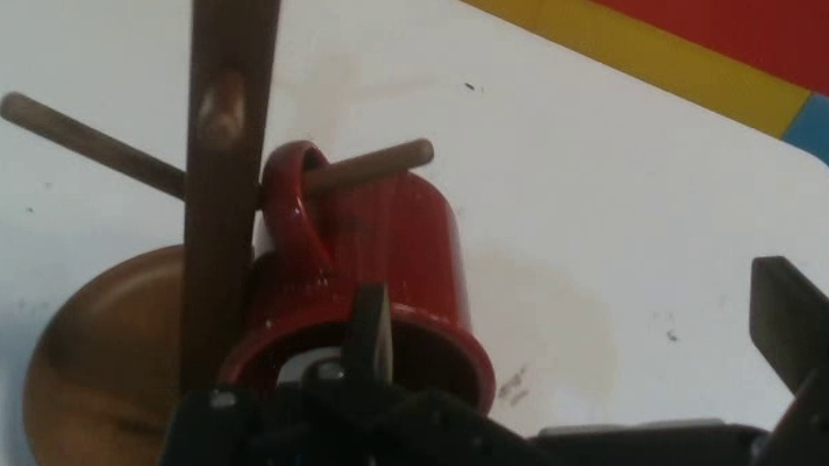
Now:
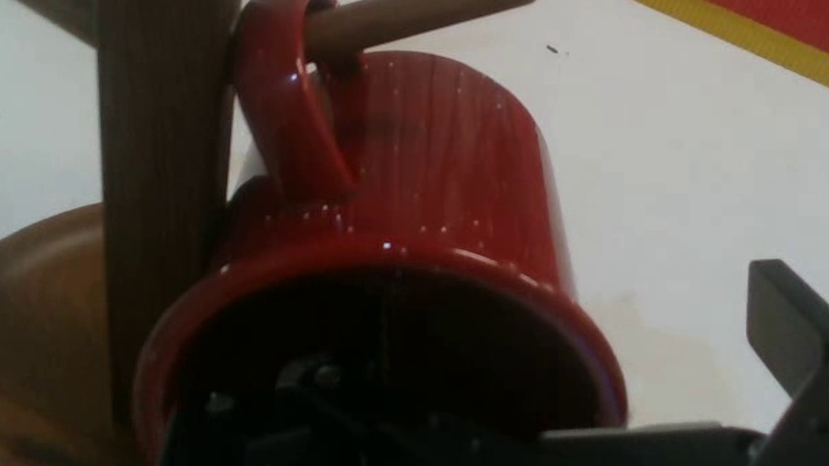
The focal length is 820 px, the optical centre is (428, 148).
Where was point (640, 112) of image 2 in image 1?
[538, 137]
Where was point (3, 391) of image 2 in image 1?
[105, 392]
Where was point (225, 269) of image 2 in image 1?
[268, 323]
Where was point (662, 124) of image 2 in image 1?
[554, 147]
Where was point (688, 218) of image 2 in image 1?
[570, 223]
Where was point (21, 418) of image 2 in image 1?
[120, 409]
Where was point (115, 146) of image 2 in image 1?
[194, 252]
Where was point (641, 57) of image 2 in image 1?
[540, 89]
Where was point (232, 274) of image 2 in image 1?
[272, 327]
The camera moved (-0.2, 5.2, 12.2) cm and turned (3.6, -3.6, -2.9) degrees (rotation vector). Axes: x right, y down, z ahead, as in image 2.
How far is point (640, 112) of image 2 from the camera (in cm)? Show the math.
Same point in image 1: (538, 137)
Lens distortion: small
With the camera's turn undone = (538, 137) rotated by (-3.6, 3.6, 2.9) degrees = (590, 196)
Parallax in y = 196 − 112 = 84 px
Pixels from centre = 196 − 148 = 48 px
Depth = (focal length × move down − pixels from centre × move ahead) ÷ parallax = (820 × 5.2 − 48 × 12.2) ÷ 84 = (4264 − 585.6) ÷ 84 = 3678.4 ÷ 84 = 43.8 cm
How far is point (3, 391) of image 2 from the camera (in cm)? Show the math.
Same point in image 1: (105, 392)
Lens distortion: small
With the camera's turn undone = (105, 392) rotated by (-3.6, 3.6, 2.9) degrees = (144, 427)
Parallax in x = 144 − 3 = 141 px
Pixels from centre = 144 − 428 = -284 px
Depth = (focal length × move right − pixels from centre × move ahead) ÷ parallax = (820 × (-0.2) − (-284) × 12.2) ÷ 141 = (-164 − (-3464.8)) ÷ 141 = 3300.8 ÷ 141 = 23.4 cm
